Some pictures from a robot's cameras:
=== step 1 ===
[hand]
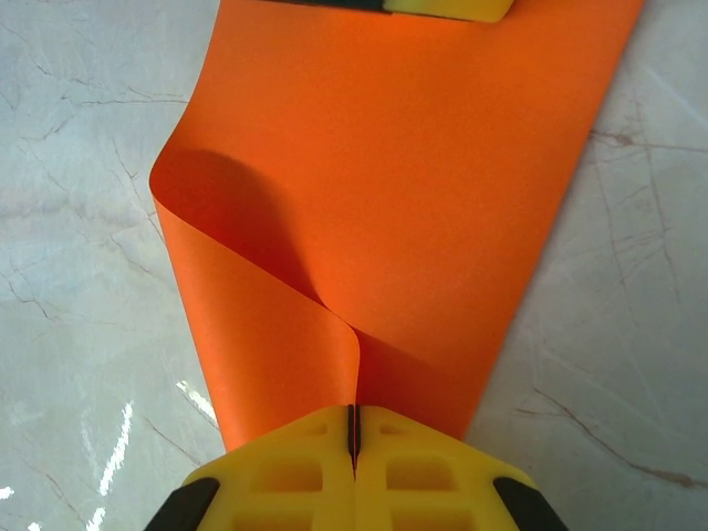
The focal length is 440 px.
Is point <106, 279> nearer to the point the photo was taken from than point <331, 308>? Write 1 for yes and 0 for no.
0
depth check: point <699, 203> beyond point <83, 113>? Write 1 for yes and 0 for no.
0
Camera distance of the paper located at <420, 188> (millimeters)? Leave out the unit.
82
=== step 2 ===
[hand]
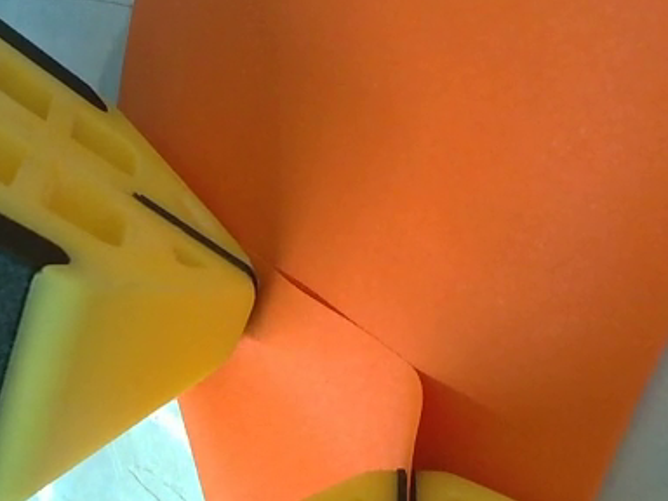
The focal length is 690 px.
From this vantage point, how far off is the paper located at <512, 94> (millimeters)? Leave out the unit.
78
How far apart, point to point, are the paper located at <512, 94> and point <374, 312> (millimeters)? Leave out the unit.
34
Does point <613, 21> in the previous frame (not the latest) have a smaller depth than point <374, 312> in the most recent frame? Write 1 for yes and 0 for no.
1
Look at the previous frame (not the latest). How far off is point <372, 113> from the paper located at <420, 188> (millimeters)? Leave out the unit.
18
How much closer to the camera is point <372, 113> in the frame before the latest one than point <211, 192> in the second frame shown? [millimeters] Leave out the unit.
23
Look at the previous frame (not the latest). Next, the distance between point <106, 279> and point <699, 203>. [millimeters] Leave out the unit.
158
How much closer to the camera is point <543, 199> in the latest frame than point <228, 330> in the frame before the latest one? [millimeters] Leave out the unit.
27
